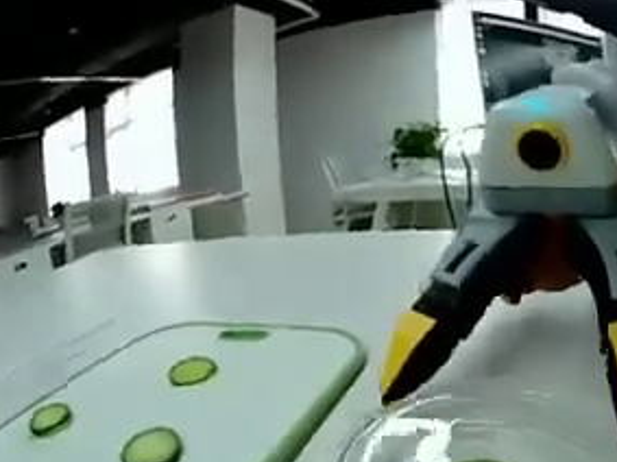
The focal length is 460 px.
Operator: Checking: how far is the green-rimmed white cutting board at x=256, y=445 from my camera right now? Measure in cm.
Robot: 19.0 cm
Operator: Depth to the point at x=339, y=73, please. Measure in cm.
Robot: 507.2 cm
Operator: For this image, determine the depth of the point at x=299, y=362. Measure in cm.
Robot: 27.6 cm
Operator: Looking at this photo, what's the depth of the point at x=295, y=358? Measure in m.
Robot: 0.283 m
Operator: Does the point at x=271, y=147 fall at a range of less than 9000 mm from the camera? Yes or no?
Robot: Yes
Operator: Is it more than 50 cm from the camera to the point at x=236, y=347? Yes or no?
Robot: No
